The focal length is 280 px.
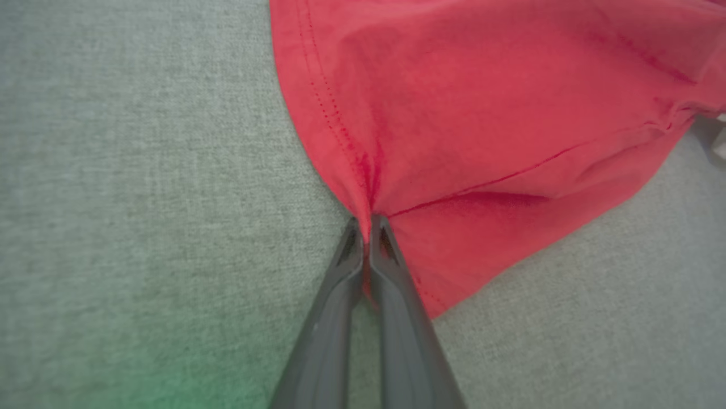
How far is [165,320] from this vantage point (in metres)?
0.076

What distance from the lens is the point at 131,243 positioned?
0.078 metres

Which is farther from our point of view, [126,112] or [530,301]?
[530,301]

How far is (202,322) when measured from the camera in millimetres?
78

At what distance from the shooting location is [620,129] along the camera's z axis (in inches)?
5.24

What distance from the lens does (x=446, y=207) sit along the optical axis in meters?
0.108

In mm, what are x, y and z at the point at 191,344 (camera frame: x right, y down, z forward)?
(-50, 36, 76)

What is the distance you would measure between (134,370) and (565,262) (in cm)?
16.5

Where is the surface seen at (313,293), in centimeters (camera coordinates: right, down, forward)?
(-1.7, 2.5, 8.8)

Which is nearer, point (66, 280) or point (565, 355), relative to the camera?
point (66, 280)

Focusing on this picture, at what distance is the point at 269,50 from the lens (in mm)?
110

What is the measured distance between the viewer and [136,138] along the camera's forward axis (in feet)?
0.283

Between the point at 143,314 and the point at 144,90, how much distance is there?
7.5 centimetres

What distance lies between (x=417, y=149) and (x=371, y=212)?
0.100 ft

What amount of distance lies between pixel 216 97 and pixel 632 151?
19.9cm

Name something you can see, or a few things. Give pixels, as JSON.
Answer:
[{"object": "pale scrap", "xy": [719, 142]}]

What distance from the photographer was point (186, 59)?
0.099 metres

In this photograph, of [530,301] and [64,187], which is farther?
[530,301]
